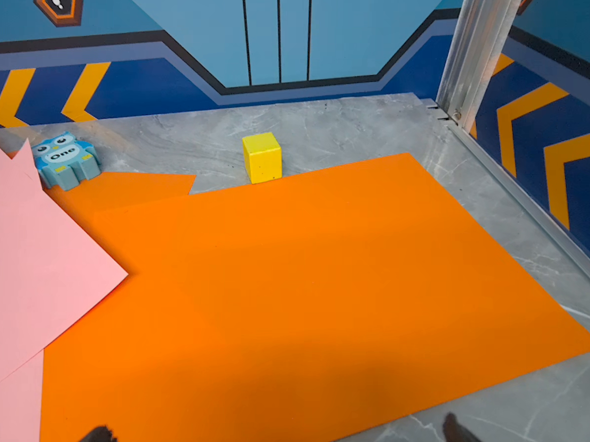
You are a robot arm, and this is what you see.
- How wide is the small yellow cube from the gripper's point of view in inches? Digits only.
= 1.4
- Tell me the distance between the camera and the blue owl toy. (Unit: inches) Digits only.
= 12.4
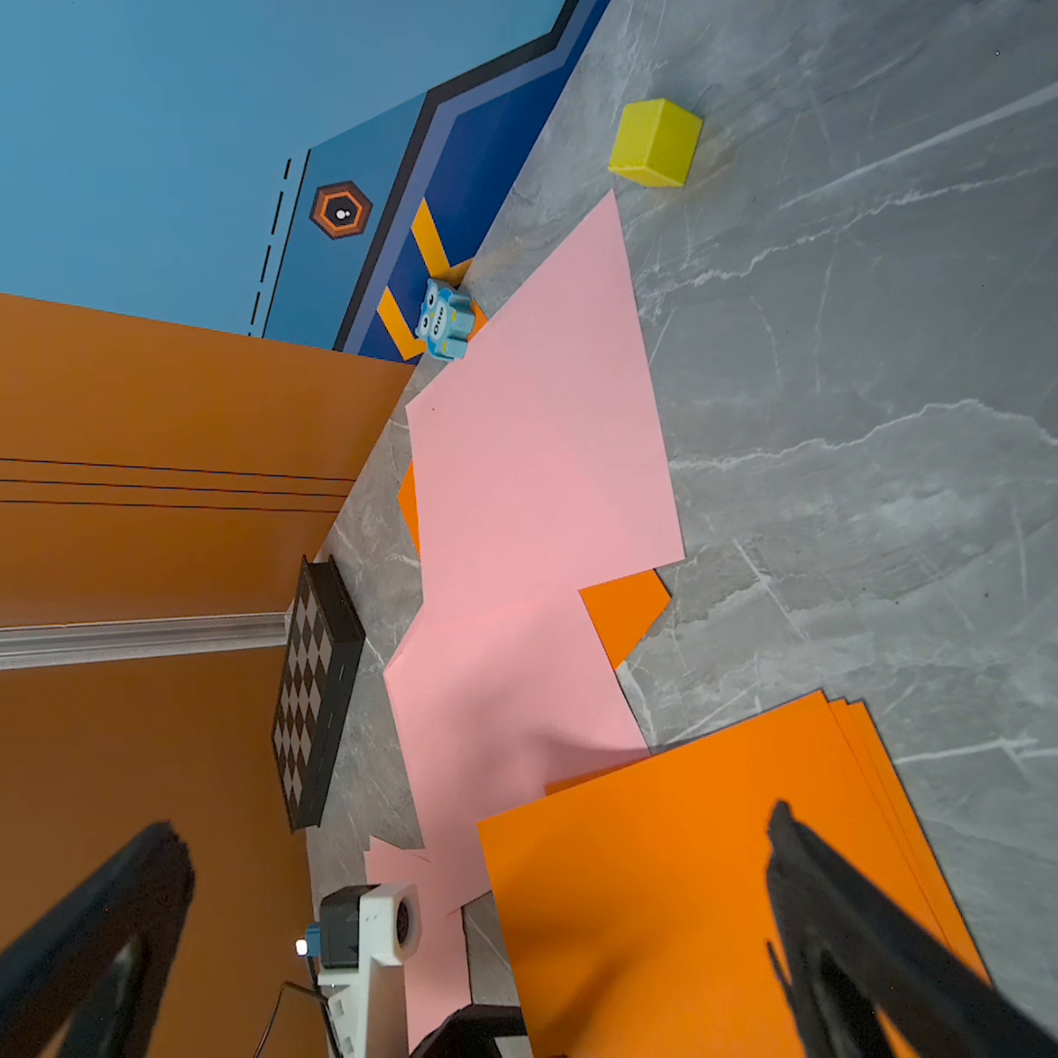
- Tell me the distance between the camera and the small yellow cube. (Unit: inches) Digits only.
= 11.5
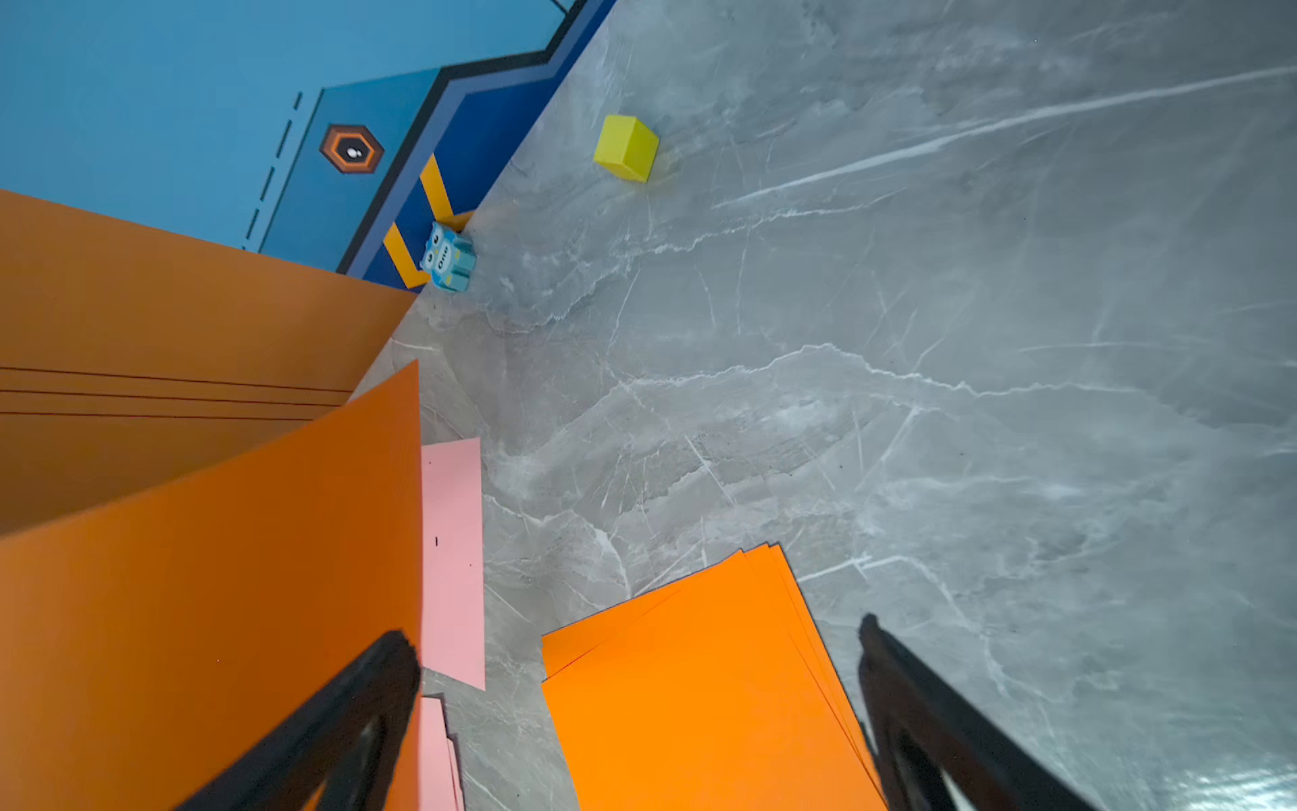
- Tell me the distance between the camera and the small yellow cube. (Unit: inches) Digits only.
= 12.0
